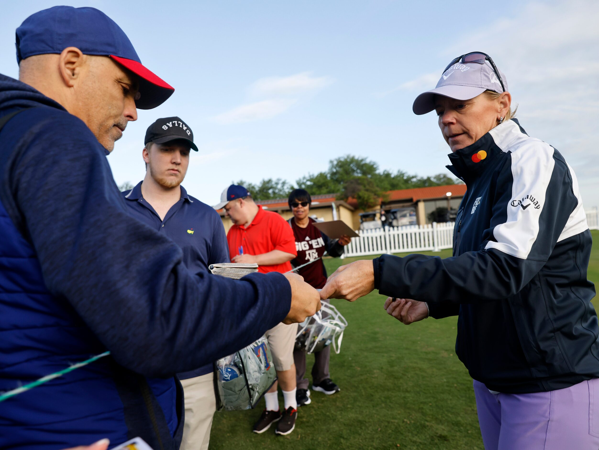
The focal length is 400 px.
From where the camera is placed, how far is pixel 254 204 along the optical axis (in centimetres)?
500

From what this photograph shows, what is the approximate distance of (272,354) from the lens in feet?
13.8

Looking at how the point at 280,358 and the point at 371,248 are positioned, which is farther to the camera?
the point at 371,248

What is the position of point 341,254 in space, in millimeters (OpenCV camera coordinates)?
(623, 448, 6043)

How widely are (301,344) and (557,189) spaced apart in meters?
3.39

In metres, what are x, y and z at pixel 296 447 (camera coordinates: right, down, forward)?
(-0.03, 2.00, 3.61)

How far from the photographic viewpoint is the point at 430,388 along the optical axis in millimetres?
4408

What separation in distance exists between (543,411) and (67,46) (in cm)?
217

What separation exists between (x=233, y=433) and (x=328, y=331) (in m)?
1.37

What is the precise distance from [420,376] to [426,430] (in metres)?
1.20

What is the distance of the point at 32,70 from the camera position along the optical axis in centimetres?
118

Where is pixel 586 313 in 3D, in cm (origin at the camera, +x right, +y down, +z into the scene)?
(122, 38, 172)

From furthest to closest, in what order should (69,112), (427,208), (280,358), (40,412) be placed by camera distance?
(427,208) > (280,358) > (69,112) > (40,412)

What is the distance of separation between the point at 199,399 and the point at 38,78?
2.25 metres

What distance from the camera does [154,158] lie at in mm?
3287

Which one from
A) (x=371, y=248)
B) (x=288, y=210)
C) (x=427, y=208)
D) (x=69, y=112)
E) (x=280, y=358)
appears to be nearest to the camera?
(x=69, y=112)

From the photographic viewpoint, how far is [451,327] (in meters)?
6.56

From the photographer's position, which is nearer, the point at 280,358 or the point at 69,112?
the point at 69,112

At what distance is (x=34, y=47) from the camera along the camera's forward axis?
116 cm

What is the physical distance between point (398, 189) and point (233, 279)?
66606mm

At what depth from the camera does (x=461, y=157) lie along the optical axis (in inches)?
81.1

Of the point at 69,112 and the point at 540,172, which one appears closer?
the point at 69,112

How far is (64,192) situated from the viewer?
85 centimetres
